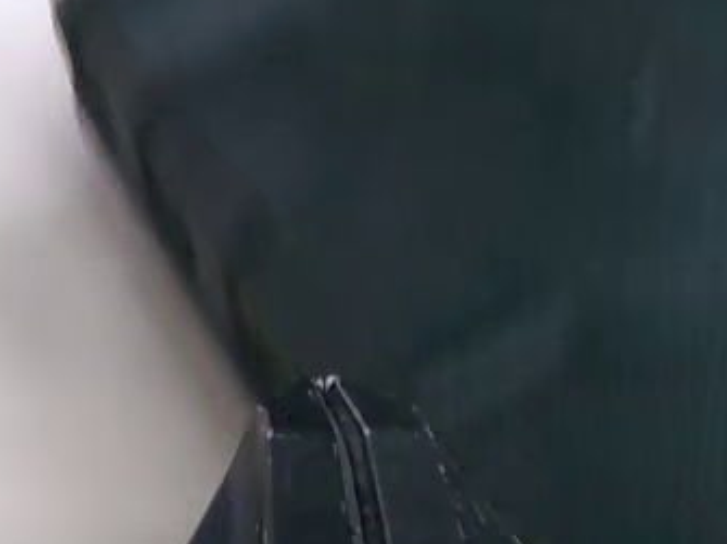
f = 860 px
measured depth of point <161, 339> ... 17 cm
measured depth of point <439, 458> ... 7 cm
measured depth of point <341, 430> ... 8 cm
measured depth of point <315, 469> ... 7 cm
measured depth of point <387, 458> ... 7 cm
